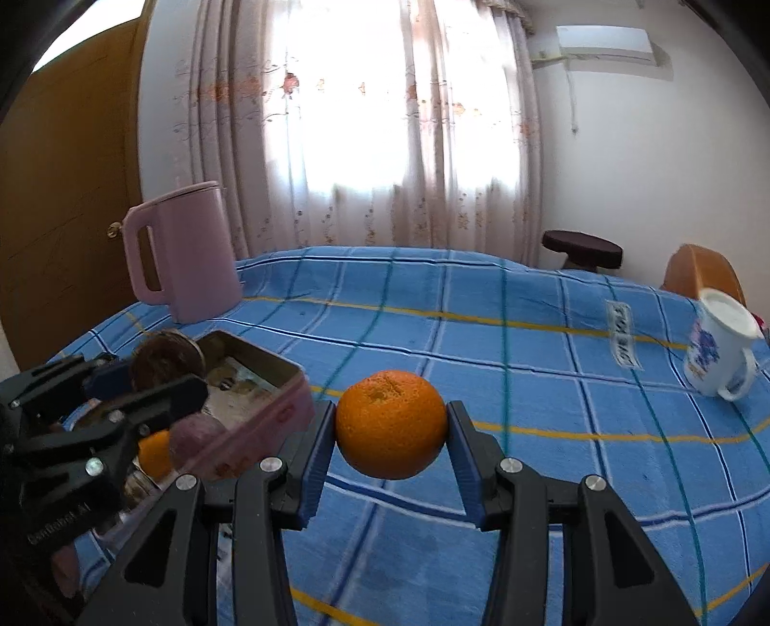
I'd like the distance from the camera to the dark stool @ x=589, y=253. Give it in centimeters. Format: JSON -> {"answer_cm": 151.6}
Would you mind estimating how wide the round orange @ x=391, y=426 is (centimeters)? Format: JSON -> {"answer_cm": 4.2}
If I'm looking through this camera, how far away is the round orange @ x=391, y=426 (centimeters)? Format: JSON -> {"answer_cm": 9.9}
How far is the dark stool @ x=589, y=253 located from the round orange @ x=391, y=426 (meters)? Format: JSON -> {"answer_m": 1.985}
